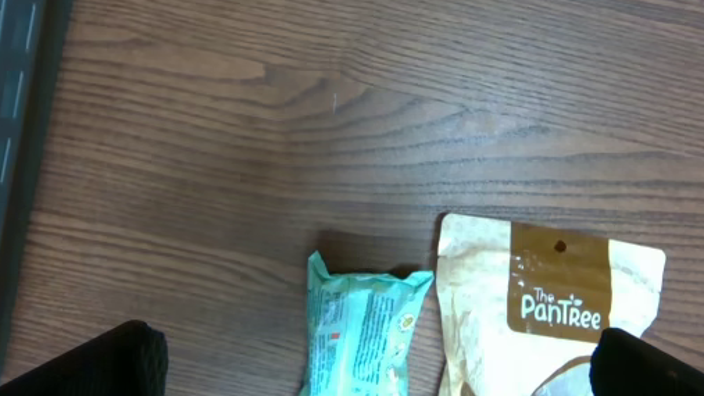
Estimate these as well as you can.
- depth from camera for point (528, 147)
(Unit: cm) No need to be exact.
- Maybe 29 cm.
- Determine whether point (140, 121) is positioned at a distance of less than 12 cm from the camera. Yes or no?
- no
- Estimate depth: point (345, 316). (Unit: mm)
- That's 270 mm.
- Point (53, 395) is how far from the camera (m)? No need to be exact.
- About 0.07 m.
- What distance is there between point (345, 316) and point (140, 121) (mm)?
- My estimate is 179 mm.
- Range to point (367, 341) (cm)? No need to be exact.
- Its depth is about 27 cm.
